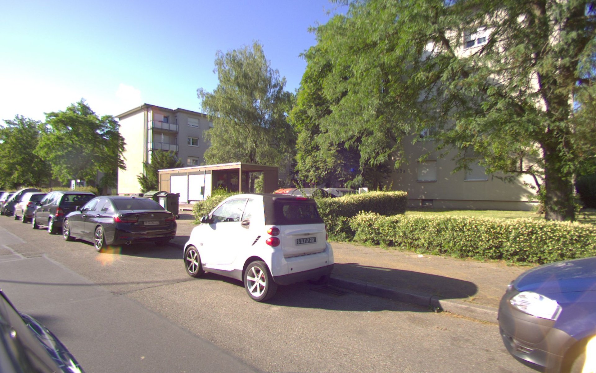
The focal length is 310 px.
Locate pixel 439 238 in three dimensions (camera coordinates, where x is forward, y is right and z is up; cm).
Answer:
(712, 335, -119)

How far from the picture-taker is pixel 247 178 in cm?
2422

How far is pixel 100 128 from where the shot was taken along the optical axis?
35.4 meters

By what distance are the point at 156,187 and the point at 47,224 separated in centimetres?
1649

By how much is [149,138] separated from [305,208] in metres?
39.2

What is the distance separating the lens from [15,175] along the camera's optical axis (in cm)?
6883

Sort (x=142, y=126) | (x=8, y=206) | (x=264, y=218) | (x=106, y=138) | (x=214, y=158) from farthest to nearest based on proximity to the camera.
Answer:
(x=142, y=126) > (x=106, y=138) > (x=214, y=158) > (x=8, y=206) > (x=264, y=218)

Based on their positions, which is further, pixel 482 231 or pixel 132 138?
pixel 132 138

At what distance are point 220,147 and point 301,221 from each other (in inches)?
1053

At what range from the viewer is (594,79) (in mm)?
4602

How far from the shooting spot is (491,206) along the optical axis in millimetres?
19005

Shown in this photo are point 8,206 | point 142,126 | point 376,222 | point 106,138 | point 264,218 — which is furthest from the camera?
point 142,126

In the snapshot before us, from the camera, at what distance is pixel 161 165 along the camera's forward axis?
29.3 m

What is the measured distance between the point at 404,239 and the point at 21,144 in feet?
250

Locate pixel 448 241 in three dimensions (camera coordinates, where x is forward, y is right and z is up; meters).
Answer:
(6.98, 3.50, -1.23)

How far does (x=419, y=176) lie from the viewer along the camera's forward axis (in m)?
21.9

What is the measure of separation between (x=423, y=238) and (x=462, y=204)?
1471 cm

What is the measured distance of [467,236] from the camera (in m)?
6.72

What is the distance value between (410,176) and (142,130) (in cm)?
3387

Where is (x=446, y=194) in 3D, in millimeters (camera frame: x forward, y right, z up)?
(20571, 10164, -608)

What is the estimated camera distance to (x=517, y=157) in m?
15.9

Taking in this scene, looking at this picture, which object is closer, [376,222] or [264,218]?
[264,218]

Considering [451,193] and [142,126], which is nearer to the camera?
[451,193]
